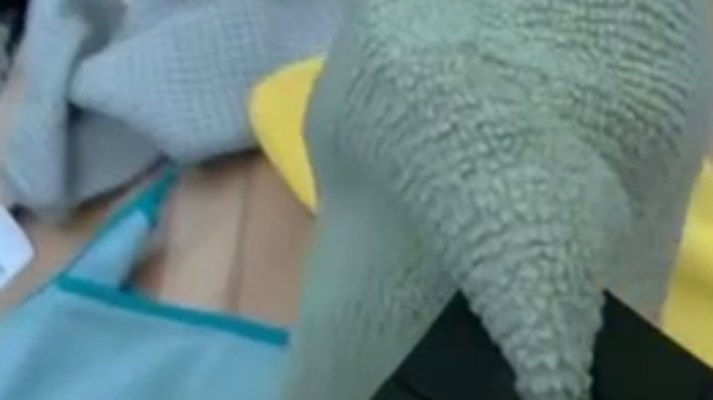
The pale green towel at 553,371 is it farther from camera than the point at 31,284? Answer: No.
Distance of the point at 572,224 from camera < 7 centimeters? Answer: No.
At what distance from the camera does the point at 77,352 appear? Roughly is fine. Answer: 41 centimeters.
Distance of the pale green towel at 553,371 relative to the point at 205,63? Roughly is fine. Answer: 42 centimeters.
